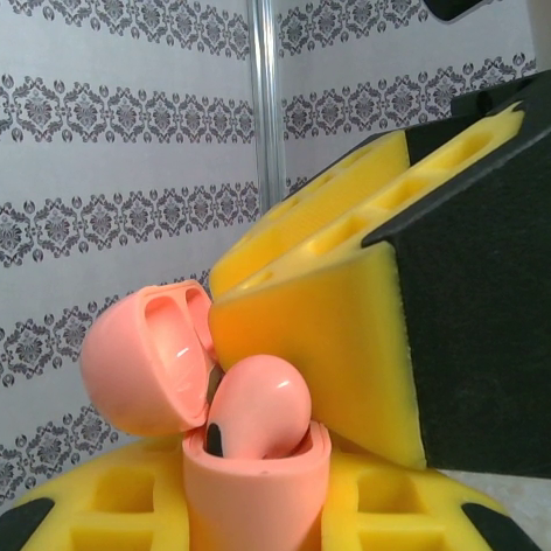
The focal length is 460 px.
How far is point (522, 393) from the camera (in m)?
0.06
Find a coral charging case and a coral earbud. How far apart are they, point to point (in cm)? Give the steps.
Coral charging case: at (255, 496), depth ~ 5.6 cm
Coral earbud: at (260, 406), depth ~ 6.4 cm
Difference across the image ~ 0.9 cm
Depth difference = 6.4 - 5.6 = 0.8 cm
Distance = sqrt(difference across the image**2 + depth difference**2) = sqrt(0.9**2 + 0.8**2) = 1.2 cm
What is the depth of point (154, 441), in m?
0.08
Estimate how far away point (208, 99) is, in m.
0.71
